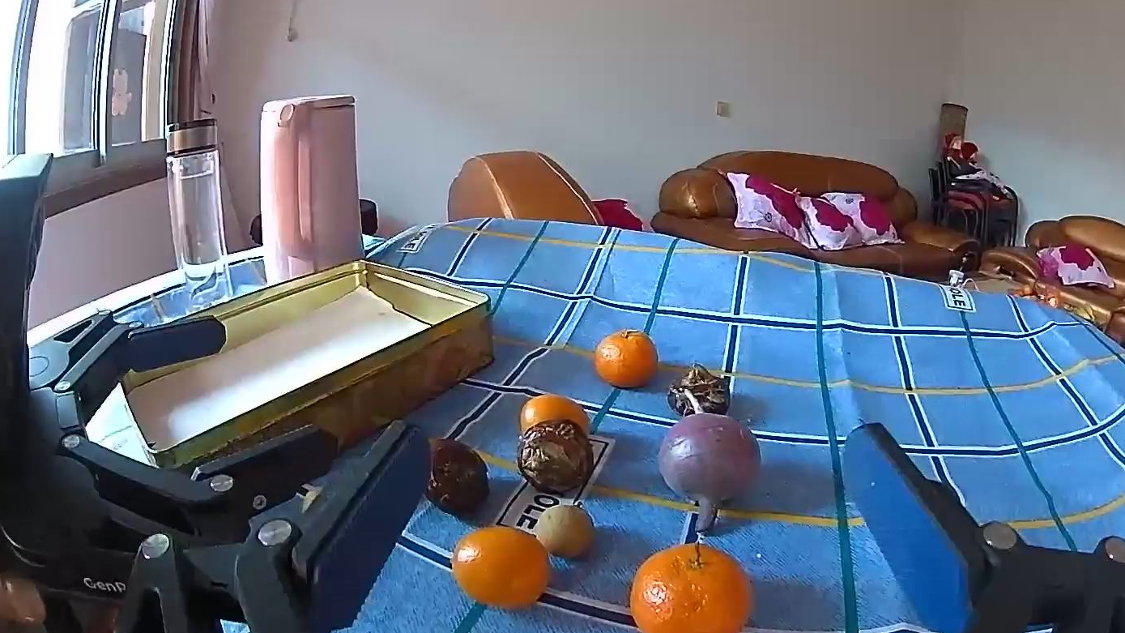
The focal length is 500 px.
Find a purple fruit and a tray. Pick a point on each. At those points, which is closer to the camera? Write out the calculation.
Purple fruit: at (709, 458), depth: about 22.9 cm
Tray: at (376, 388), depth: about 28.5 cm
Depths: 22.9 < 28.5
Answer: purple fruit
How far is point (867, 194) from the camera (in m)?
3.115
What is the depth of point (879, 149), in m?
3.525
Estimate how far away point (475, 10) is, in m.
2.225
